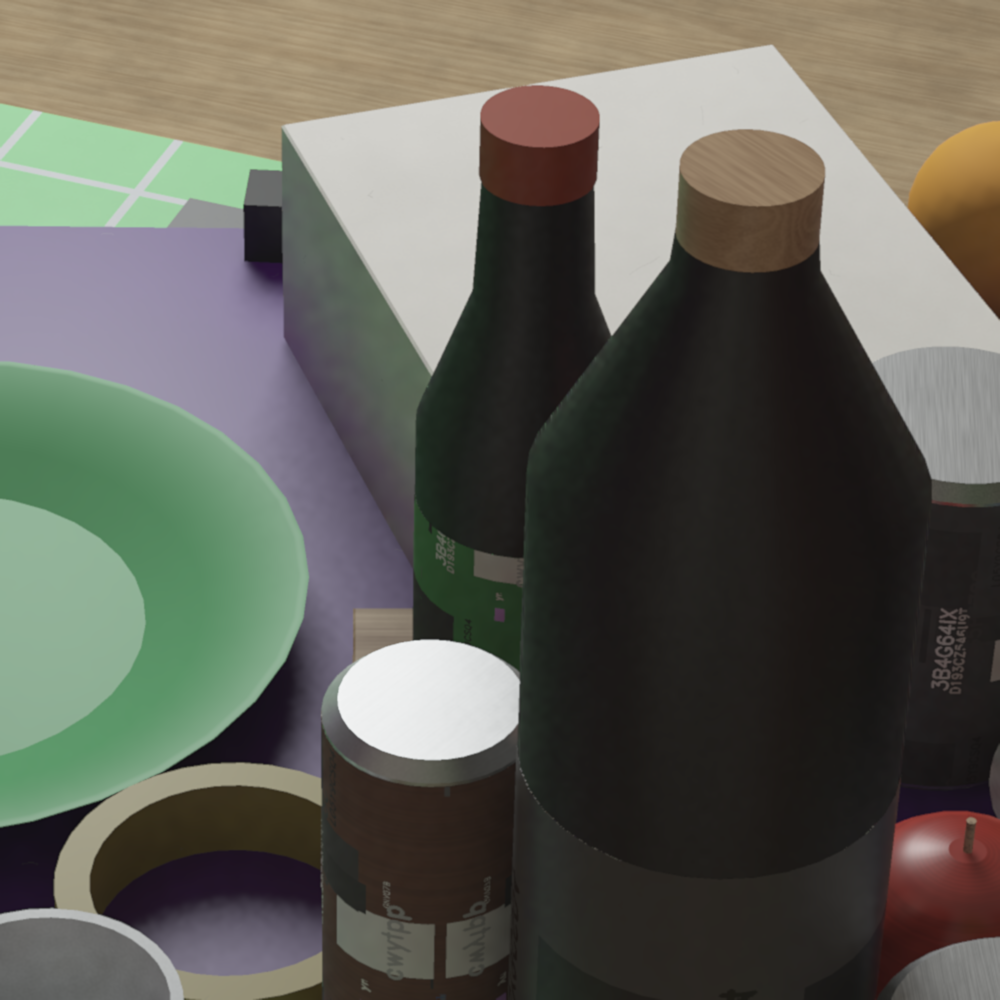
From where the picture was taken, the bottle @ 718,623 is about 798 millimetres away.
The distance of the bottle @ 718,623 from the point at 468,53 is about 1864 millimetres.
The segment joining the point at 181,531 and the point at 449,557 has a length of 189 millimetres.
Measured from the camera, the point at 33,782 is 1076 millimetres away.
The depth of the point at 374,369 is 1177 millimetres.
